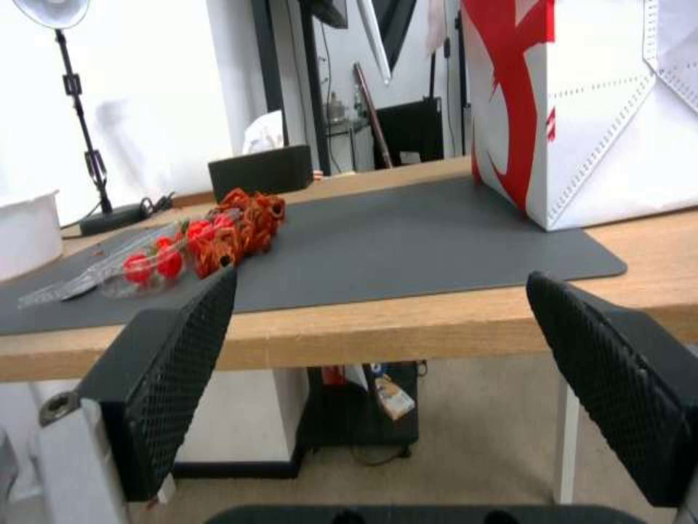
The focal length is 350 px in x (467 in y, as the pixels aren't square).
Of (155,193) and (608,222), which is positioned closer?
(608,222)

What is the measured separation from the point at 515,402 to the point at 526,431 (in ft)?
0.394

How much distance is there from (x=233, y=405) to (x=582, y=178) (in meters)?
1.151

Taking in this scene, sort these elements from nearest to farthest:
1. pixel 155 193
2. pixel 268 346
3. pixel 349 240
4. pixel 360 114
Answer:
pixel 268 346, pixel 349 240, pixel 155 193, pixel 360 114

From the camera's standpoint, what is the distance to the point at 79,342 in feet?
1.043

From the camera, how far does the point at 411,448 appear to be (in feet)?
3.992

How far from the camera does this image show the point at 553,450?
3.690ft

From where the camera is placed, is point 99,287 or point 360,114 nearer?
point 99,287

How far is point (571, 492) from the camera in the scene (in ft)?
3.118

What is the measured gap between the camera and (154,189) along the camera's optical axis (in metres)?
1.010

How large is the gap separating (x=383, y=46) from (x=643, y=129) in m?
1.142

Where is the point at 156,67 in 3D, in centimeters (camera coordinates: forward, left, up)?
(91.7, 50.4, 38.1)

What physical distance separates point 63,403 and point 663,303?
28.0cm

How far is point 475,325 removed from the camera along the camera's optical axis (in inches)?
9.13

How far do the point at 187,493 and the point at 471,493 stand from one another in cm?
94.2

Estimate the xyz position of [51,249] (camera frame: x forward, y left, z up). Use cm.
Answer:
(62.4, 53.0, 1.7)

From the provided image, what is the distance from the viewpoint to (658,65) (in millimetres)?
300

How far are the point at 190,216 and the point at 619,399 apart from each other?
831 millimetres

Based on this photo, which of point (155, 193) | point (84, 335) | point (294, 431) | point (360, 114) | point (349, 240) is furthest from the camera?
point (360, 114)

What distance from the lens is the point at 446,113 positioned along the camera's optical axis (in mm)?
2628

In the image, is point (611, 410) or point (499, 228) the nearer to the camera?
point (611, 410)

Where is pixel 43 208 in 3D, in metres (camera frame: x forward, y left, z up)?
(0.601, 0.523, 0.069)

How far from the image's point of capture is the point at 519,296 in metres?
0.247
